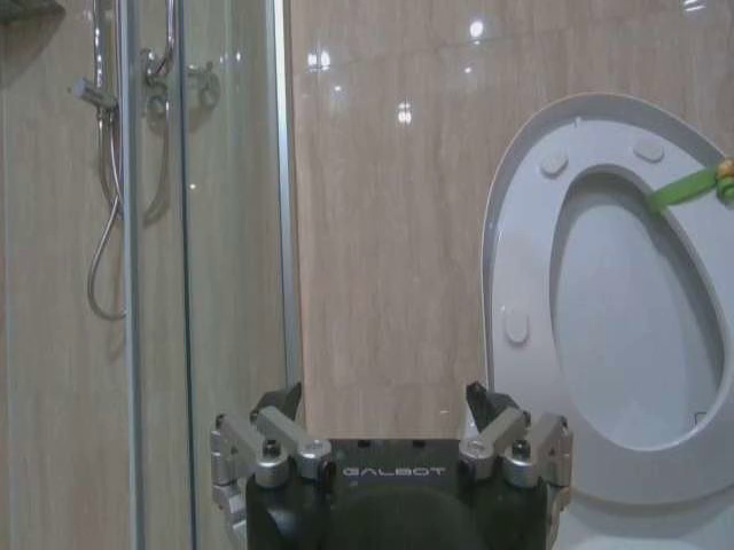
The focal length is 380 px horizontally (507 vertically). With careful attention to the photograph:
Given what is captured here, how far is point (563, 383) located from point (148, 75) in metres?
0.664

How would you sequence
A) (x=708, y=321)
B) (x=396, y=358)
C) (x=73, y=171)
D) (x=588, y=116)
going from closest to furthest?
(x=708, y=321) → (x=588, y=116) → (x=396, y=358) → (x=73, y=171)

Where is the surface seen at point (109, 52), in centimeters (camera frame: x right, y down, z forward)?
(-69.5, -45.2, 98.3)

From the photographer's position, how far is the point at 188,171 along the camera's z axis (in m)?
0.547

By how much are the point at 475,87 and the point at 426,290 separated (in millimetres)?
385

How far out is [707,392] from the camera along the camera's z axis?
495 millimetres

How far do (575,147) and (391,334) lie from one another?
482mm

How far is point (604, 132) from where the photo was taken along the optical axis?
58.0 cm

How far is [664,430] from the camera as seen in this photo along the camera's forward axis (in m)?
0.499

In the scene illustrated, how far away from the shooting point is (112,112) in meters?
0.965

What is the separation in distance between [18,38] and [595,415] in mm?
1625

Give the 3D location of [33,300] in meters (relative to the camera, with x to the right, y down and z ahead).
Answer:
(-0.949, 0.048, 1.040)

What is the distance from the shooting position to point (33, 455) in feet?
3.336

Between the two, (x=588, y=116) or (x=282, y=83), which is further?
(x=282, y=83)

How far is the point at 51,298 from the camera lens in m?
1.029

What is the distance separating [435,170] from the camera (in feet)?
2.944

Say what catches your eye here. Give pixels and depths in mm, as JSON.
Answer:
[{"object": "raised lid", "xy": [625, 309], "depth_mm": 554}]

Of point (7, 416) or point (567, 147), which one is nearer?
point (567, 147)
